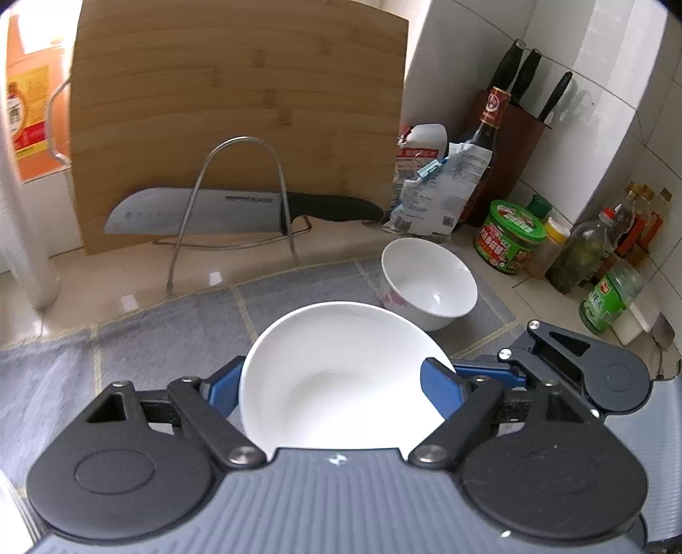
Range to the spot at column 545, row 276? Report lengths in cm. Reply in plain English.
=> That's 49.5 cm.
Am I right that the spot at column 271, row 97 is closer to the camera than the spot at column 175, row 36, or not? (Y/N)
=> N
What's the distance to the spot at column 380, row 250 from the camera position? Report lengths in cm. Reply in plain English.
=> Looks like 41.8 cm.
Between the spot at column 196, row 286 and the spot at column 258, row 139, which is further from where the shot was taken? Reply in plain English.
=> I think the spot at column 196, row 286.
